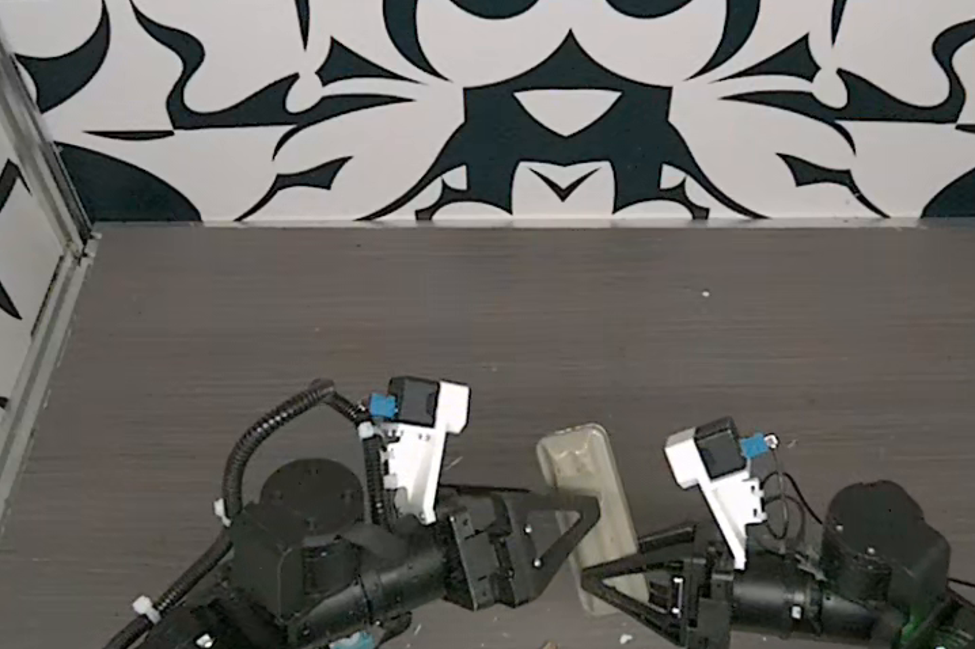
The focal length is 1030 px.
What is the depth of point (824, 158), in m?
1.210
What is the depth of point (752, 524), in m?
0.681
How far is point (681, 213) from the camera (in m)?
1.271
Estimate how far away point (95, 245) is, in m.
1.230
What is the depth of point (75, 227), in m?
1.242
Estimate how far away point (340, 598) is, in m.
0.605
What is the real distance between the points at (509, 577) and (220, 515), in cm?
17.3
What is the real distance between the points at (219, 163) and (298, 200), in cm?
10.0
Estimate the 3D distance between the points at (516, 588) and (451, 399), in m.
0.128
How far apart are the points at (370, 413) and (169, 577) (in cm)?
15.1
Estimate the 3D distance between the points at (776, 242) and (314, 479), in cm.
82.6
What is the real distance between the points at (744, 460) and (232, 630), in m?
0.334
